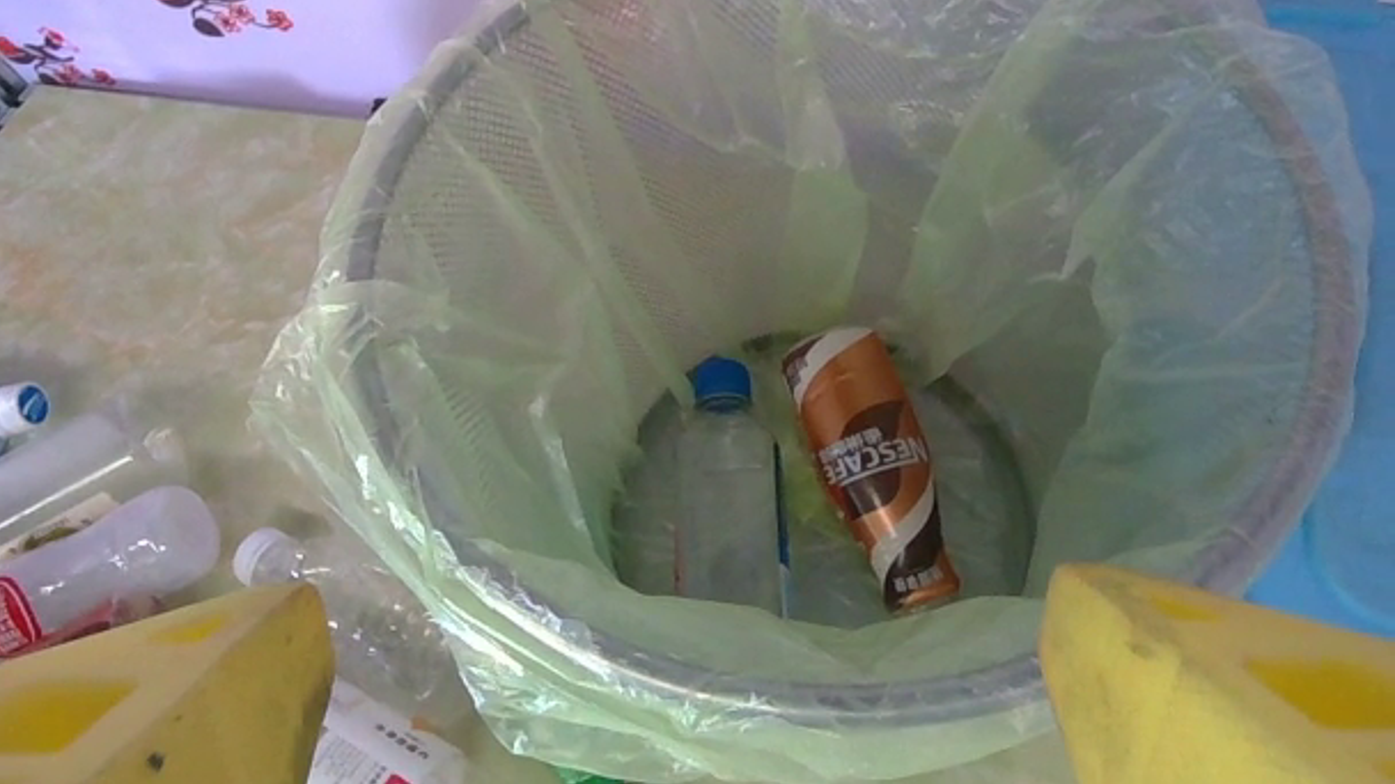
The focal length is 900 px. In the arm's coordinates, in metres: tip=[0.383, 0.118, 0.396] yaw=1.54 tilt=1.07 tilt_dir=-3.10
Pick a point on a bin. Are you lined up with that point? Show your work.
Bin: pixel (499, 287)
Going straight down, the gripper lands at: (762, 759)
Error right in the image ≈ -0.083 m
Error up in the image ≈ 0.155 m
Image right, in the arm's axes = (cos(yaw), sin(yaw)) = (cos(1.54), sin(1.54)) = (0.031, 1.000)
Image up, in the arm's axes = (-sin(yaw), cos(yaw)) = (-1.000, 0.031)
Move = error right * image right + error up * image up = -0.083 * (0.031, 1.000) + 0.155 * (-1.000, 0.031) = (-0.158, -0.078) m
Target = tip + move = (0.383, 0.118) + (-0.158, -0.078) = (0.225, 0.040) m
Length of the move = sqrt((-0.158)^2 + (-0.078)^2) = 0.176 m
Lined up (within 0.02 m)? 0.176 >= 0.02, so no
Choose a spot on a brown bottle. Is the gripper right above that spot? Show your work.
Brown bottle: pixel (870, 461)
Going straight down, the gripper lands at: (762, 759)
Error right in the image ≈ 0.048 m
Error up in the image ≈ 0.152 m
Image right, in the arm's axes = (cos(yaw), sin(yaw)) = (cos(1.54), sin(1.54)) = (0.031, 1.000)
Image up, in the arm's axes = (-sin(yaw), cos(yaw)) = (-1.000, 0.031)
Move = error right * image right + error up * image up = 0.048 * (0.031, 1.000) + 0.152 * (-1.000, 0.031) = (-0.151, 0.053) m
Target = tip + move = (0.383, 0.118) + (-0.151, 0.053) = (0.232, 0.171) m
Length of the move = sqrt((-0.151)^2 + 0.053^2) = 0.160 m
Lined up (within 0.02 m)? 0.160 >= 0.02, so no
